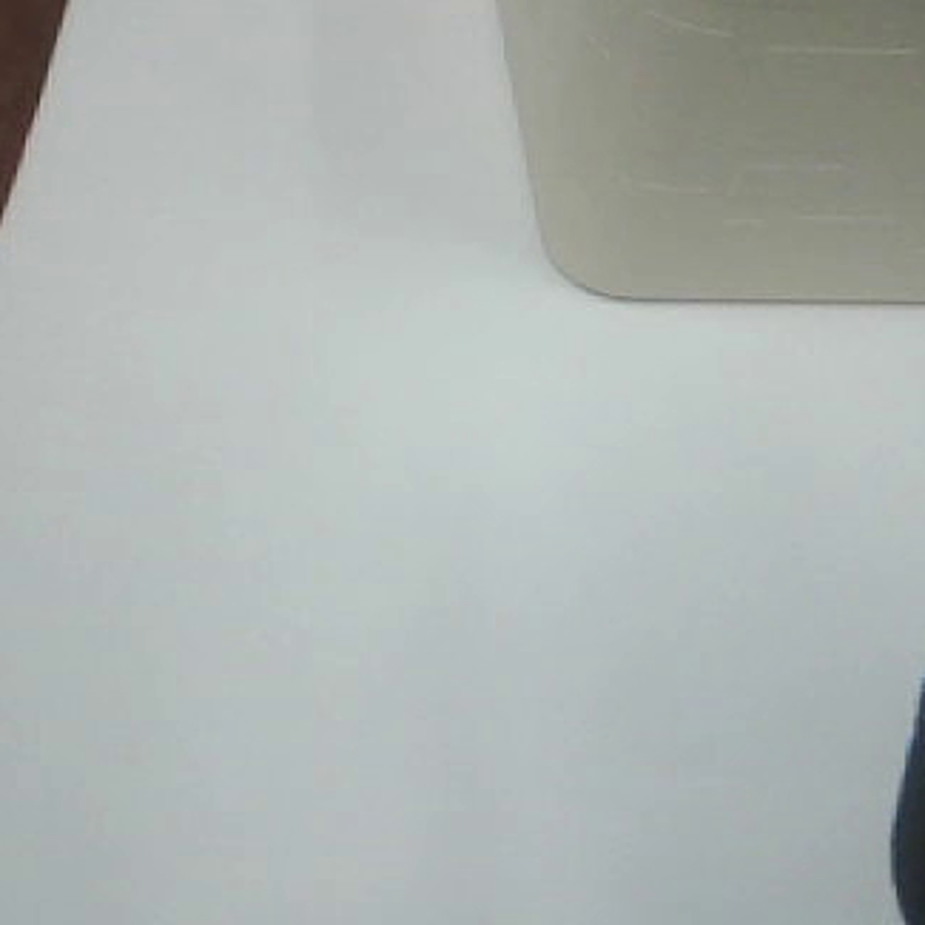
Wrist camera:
Measured against the claw, the cream bin at (832, 81) lies right.
Ignoring sideways offset, the cream bin at (832, 81) is ahead of the fingertips along the gripper's axis by 32.7 cm.
Relative to where the jaws point in the wrist view, the cream bin at (832, 81) is 0.9 cm up.
